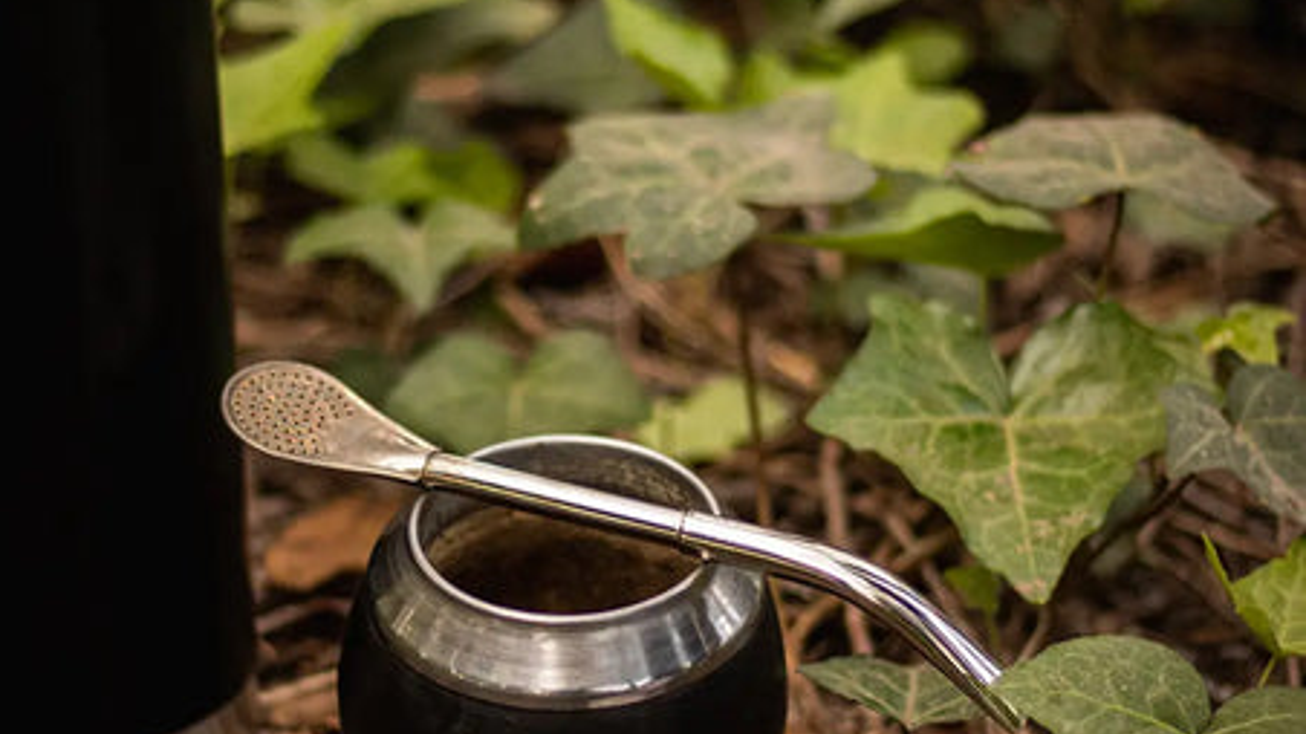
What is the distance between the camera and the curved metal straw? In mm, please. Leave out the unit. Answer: 498
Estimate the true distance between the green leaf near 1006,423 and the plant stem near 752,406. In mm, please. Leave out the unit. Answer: 77
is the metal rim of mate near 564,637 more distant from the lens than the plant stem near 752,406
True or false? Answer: false
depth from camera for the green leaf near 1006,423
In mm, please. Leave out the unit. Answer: 561
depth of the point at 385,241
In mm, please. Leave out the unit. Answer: 666
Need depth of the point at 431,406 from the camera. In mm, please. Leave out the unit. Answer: 611
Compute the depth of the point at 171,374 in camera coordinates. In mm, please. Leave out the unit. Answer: 527
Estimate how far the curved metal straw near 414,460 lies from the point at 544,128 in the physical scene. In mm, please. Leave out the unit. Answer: 335
